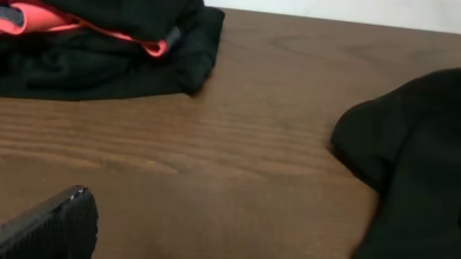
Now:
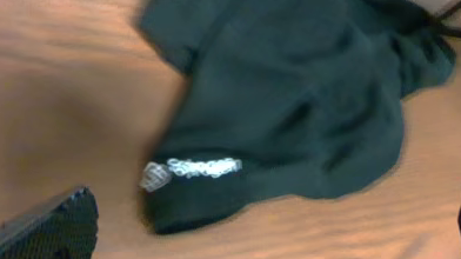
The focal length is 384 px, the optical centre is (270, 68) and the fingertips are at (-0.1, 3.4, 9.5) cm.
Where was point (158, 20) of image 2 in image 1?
[349, 136]
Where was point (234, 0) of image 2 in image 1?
[419, 114]
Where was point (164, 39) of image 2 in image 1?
[357, 152]
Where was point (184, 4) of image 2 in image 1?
[372, 118]
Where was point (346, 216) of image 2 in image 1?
out of view
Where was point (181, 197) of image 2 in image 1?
out of view
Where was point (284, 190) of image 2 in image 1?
out of view
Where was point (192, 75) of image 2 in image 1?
[388, 186]
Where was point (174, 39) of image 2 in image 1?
[368, 152]
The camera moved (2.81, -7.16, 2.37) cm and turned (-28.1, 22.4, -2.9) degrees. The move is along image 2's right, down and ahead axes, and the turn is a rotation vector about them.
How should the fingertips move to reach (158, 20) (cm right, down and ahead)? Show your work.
Match in image 1: (349, 136)
Lens distortion: small
Without the rotation = (349, 136) rotated by (28.1, -22.4, 2.9) degrees = (195, -60)
Parallax in y = -60 − 20 = -80 px
Pixels from centre = -60 − 68 = -128 px
Depth = (focal length × move down − pixels from centre × move ahead) / parallax = (384 × (-7.16) − (-128) × 2.37) / (-80) = (-2749.44 − (-303.36)) / (-80) = -2446.08 / (-80) = 30.6 cm
Right of the camera = (x − centre x) × depth / focal length = (158 − 270) × 30.6 / 384 = -8.9 cm
Down from the camera = (y − centre y) × depth / focal length = (20 − 68) × 30.6 / 384 = -3.8 cm
From the fingertips = (right, down, depth) − fingertips = (-8.9, -3.8, 30.6) − (-0.1, 3.4, 9.5) = (-8.8, -7.2, 21.1) cm
If I closed now, would that point be between the fingertips? no
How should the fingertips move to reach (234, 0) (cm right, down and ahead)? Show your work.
Match in image 1: (419, 114)
Lens distortion: small
Without the rotation = (419, 114) rotated by (28.1, -22.4, 2.9) degrees = (266, -77)
Parallax in y = -77 − 0 = -77 px
Pixels from centre = -77 − 68 = -145 px
Depth = (focal length × move down − pixels from centre × move ahead) / parallax = (384 × (-7.16) − (-145) × 2.37) / (-77) = (-2749.44 − (-343.65)) / (-77) = -2405.79 / (-77) = 31.2 cm
Right of the camera = (x − centre x) × depth / focal length = (234 − 270) × 31.2 / 384 = -2.9 cm
Down from the camera = (y − centre y) × depth / focal length = (0 − 68) × 31.2 / 384 = -5.5 cm
From the fingertips = (right, down, depth) − fingertips = (-2.9, -5.5, 31.2) − (-0.1, 3.4, 9.5) = (-2.8, -8.9, 21.7) cm
If I closed now, would that point be between the fingertips? no
